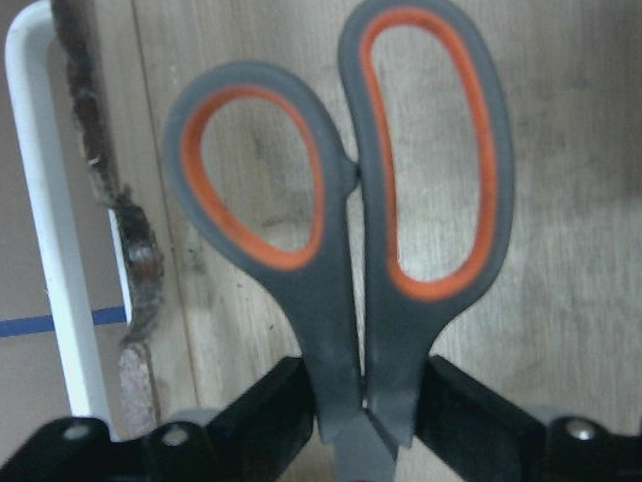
**Question:** How far does point [249, 372] sit from point [146, 390]? (in centimeters) Reply in plain English.
**Answer:** A string stretched from point [146, 390] to point [249, 372] would measure 6.2cm.

**Question:** How far does point [543, 154] sit from point [385, 168]? (in centimeters) Reply in plain English.
**Answer:** A string stretched from point [385, 168] to point [543, 154] would measure 11.7cm.

**Question:** How far does point [521, 94] sit from point [375, 48]? (in centimeters) Reply in plain English.
**Answer:** A string stretched from point [375, 48] to point [521, 94] would measure 5.6cm.

**Question:** Does point [521, 94] sit beyond the 9cm mark from the camera? Reply YES or NO.
**Answer:** YES.

**Question:** What distance is point [543, 154] from the camera at? (in centimeters) Reply in plain English.
**Answer:** From where the picture was taken, point [543, 154] is about 20.7cm away.

**Question:** Which is the more distant of point [375, 48] and point [385, 168]? Reply in plain English.
**Answer:** Of point [375, 48] and point [385, 168], the camera is farther from point [375, 48].

